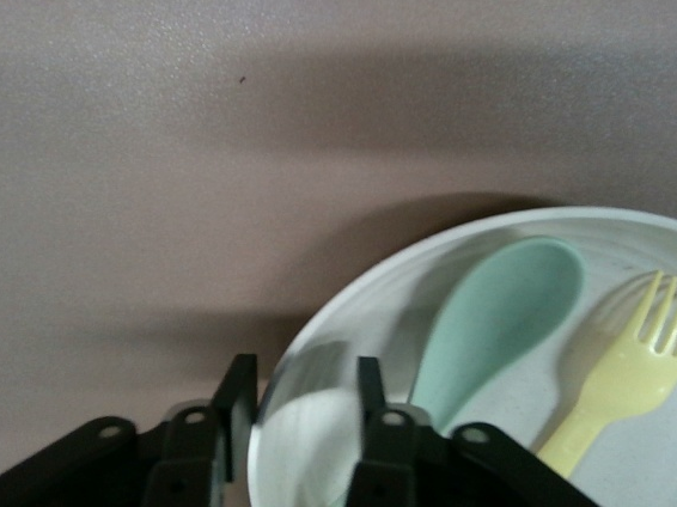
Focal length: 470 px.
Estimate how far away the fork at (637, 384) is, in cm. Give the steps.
True span ~ 2.5 cm
Edge pixels: (598, 360), (663, 401)
Span in pixels = sqrt((663 - 598)**2 + (401 - 360)**2) = 77 px
Depth = focal length * true span / span in pixels = 470 * 2.5 / 77 = 15.3 cm
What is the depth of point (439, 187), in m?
0.156
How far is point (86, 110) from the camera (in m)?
0.147
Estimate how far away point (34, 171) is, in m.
0.152
